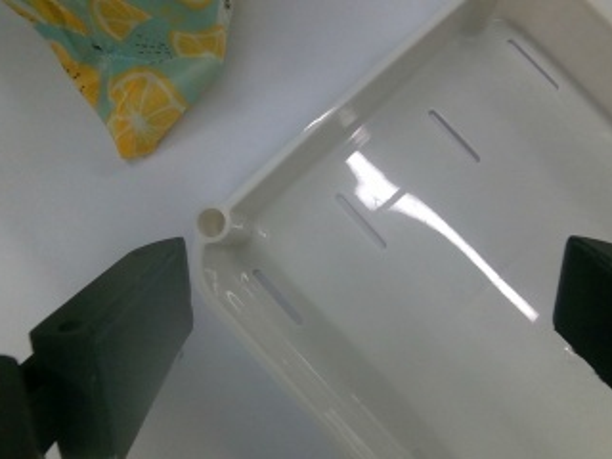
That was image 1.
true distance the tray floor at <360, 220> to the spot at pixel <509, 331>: 4 in.
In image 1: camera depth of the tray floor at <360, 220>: 8 in.
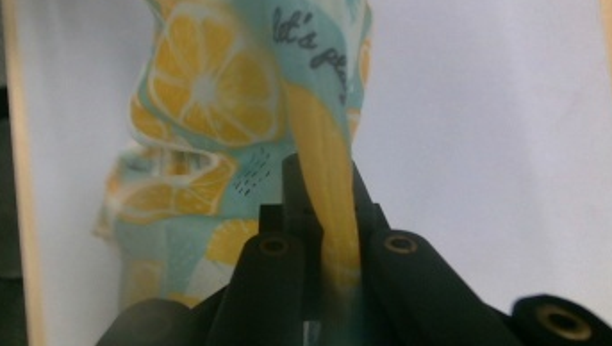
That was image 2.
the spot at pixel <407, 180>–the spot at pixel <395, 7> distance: 6 in.
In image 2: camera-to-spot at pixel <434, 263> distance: 3 in.
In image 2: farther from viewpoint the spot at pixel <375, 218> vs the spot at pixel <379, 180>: The spot at pixel <379, 180>.
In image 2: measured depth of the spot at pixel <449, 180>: 13 in.
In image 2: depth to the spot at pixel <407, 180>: 13 in.
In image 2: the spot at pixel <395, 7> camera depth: 13 in.
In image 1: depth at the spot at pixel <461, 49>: 8 in.
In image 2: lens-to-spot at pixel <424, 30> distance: 13 in.
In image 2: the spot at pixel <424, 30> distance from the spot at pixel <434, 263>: 12 in.
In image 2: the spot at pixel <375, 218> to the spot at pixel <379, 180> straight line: 10 in.
